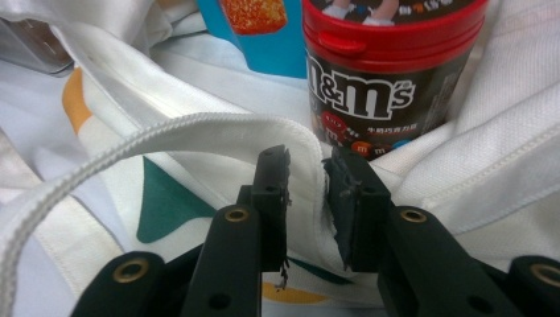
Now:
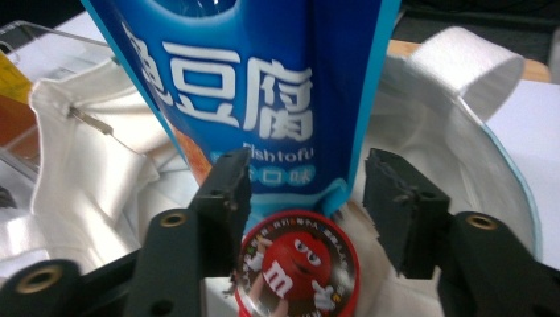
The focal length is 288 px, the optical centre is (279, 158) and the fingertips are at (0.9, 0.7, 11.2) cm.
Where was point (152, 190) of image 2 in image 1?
[164, 52]
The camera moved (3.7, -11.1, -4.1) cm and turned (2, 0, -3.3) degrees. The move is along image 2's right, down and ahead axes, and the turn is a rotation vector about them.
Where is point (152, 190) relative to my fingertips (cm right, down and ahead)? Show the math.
Same point in image 1: (164, 52)
Lens distortion: small
With the camera's turn undone = (164, 52) rotated by (-2, 0, 3.3) degrees = (171, 57)
Shift in y = 57 - 190 = -133 px
Pixels from centre = 57 - 158 = -101 px
Depth = (focal length * move down - pixels from centre * move ahead) / shift = (288 * (-11.1) - (-101) * (-4.1)) / (-133) = (-3196.8 - 414.1) / (-133) = -3610.9 / (-133) = 27.1 cm
Right of the camera = (x - centre x) * depth / focal length = (152 - 279) * 27.1 / 288 = -12.0 cm
Down from the camera = (y - centre y) * depth / focal length = (190 - 158) * 27.1 / 288 = 3.0 cm
From the fingertips = (right, down, depth) - fingertips = (-12.0, 3.0, 27.1) - (0.9, 0.7, 11.2) = (-12.9, 2.3, 15.9) cm
If I closed now, would that point be between the fingertips? no
